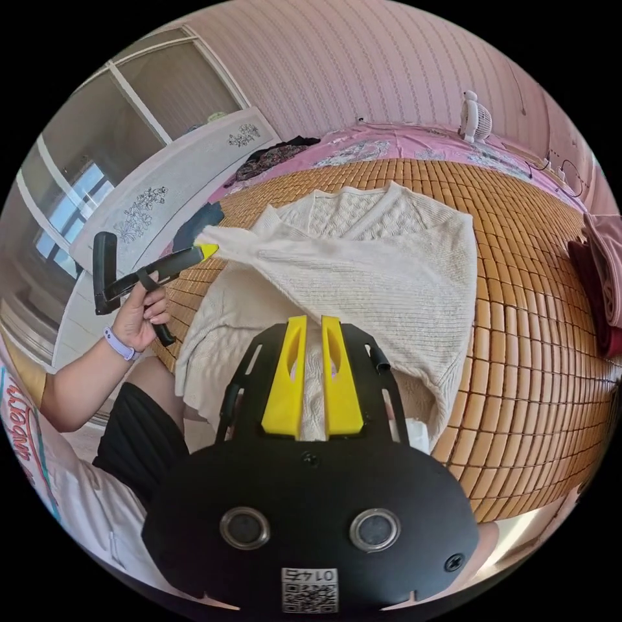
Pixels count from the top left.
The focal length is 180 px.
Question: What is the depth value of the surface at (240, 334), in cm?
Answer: Close to 25.5 cm.

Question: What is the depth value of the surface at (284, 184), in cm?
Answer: Close to 53.2 cm.

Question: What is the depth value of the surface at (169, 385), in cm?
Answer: Close to 30.7 cm.

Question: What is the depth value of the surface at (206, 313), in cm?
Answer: Close to 30.5 cm.

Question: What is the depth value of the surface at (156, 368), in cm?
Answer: Close to 32.2 cm.

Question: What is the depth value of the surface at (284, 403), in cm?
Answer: Close to 6.6 cm.

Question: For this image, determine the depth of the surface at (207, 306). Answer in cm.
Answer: Maybe 31.2 cm.

